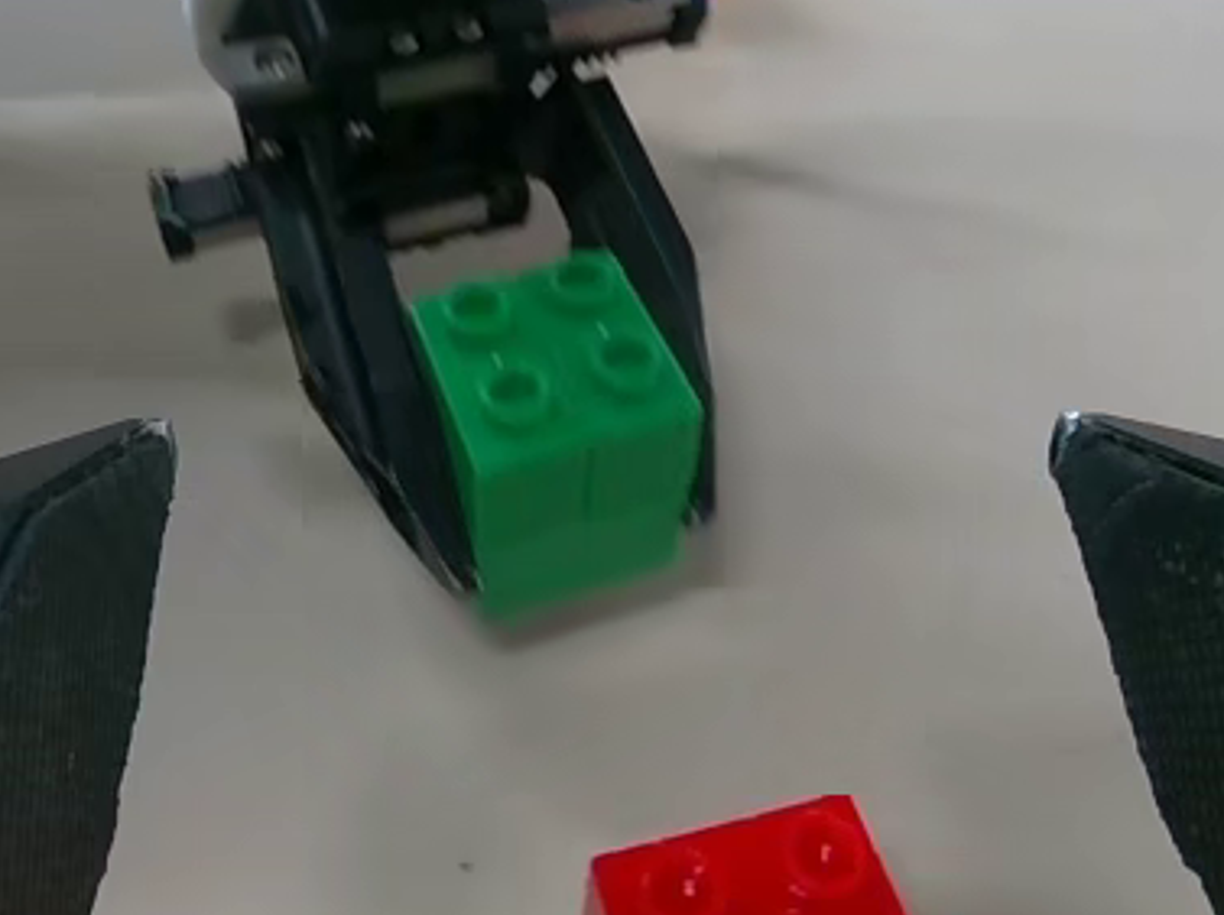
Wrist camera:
[request] Camera distance of the green cube located at (569,410)?
[reply] about 6.4 inches
[request] longest dimension the green cube located at (569,410)
[reply] about 1.8 inches
[request] To grasp the green cube located at (569,410), what opening width is needed?
[reply] about 1.3 inches
